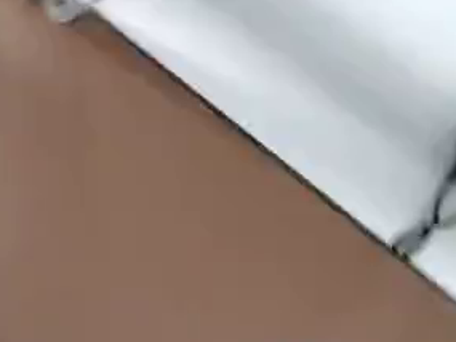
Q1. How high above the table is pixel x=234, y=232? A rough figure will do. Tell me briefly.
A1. Its height is 0 cm.

